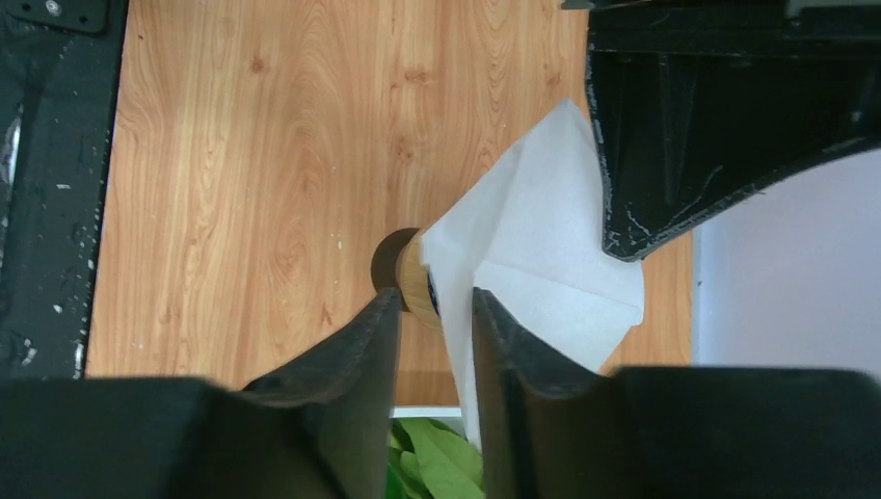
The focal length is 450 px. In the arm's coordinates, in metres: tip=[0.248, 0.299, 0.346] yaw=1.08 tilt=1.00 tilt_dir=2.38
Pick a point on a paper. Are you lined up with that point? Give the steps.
Paper: at (512, 244)
Spot straight below the gripper: (309, 287)
Error right in the picture ≈ 0.042 m
Error up in the picture ≈ 0.020 m
Picture right, in the arm's axes = (cos(yaw), sin(yaw)) = (cos(1.08), sin(1.08)) = (0.471, 0.882)
Picture up, in the arm's axes = (-sin(yaw), cos(yaw)) = (-0.882, 0.471)
Move = error right × picture right + error up × picture up = 0.042 × (0.471, 0.882) + 0.020 × (-0.882, 0.471) = (0.002, 0.046) m
Target = tip + move = (0.248, 0.299) + (0.002, 0.046) = (0.250, 0.345) m
Distance to move = √(0.002² + 0.046²) = 0.046 m
Lined up (within 0.02 m)? 0.046 ≥ 0.02, so no
